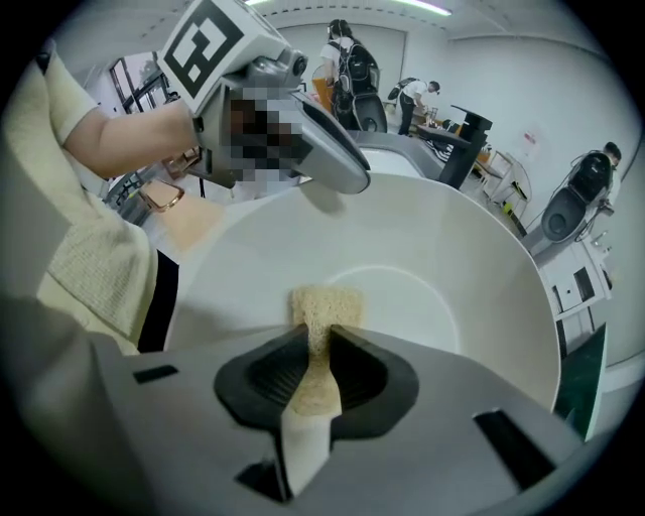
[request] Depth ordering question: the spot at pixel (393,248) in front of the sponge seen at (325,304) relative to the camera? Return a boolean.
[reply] false
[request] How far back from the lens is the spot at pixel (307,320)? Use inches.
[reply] 4.4 in
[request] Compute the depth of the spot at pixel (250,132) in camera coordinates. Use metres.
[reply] 0.078 m
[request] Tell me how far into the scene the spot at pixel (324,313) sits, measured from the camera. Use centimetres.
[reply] 11.3 cm
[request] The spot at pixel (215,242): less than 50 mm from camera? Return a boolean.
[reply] false
